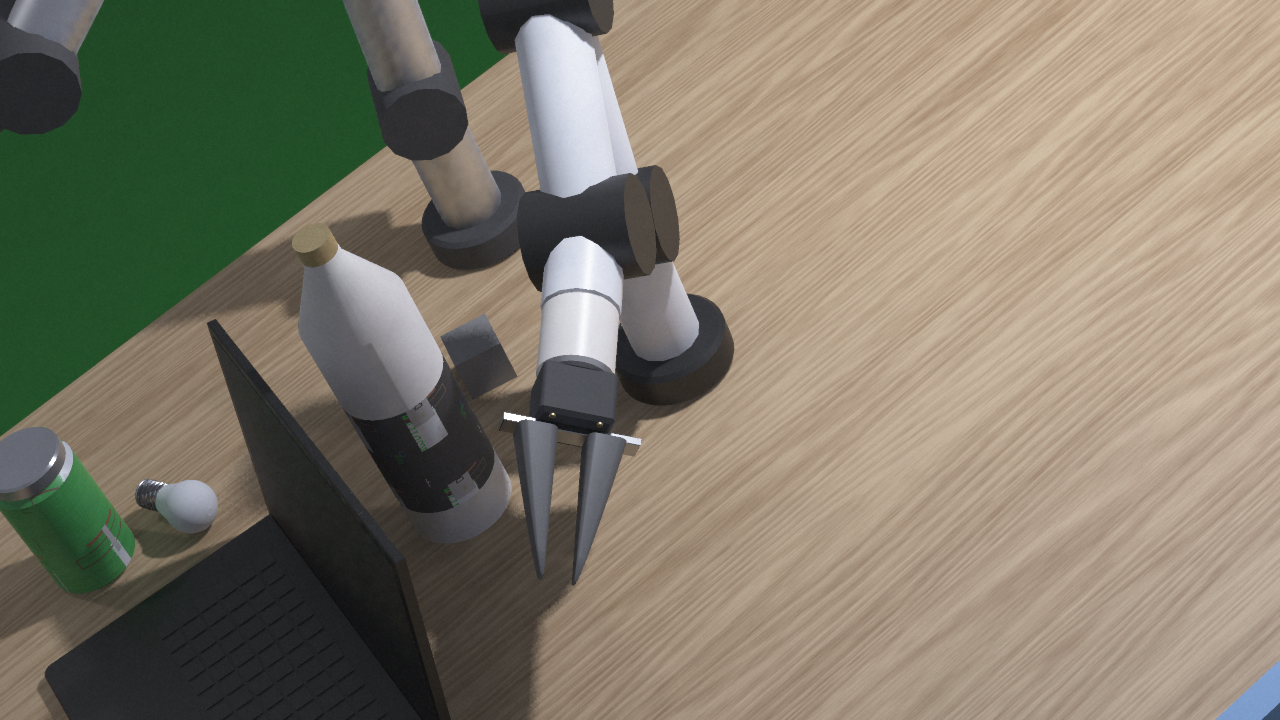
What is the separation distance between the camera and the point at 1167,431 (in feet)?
6.10

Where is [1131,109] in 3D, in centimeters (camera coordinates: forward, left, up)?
(210.5, -41.6, 21.2)

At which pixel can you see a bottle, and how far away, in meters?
(398, 391), 1.888 meters

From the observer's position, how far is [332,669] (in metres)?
1.94

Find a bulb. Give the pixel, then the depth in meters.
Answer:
(180,503), 2.082 meters

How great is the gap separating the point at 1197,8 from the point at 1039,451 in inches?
19.78

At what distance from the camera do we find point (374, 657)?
6.358ft

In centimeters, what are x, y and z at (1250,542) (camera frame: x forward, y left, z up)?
(176.8, -43.4, -13.0)

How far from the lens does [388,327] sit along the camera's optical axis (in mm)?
1853

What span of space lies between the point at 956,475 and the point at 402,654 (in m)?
0.44

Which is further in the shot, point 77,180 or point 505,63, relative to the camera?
point 77,180

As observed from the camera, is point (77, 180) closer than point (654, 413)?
No

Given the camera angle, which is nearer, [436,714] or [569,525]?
[436,714]

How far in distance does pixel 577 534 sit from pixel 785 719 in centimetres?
22.0

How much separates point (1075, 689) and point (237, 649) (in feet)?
2.22

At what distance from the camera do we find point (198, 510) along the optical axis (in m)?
2.08

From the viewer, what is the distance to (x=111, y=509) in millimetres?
2090

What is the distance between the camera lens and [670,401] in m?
2.03

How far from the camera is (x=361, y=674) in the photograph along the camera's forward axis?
6.333ft
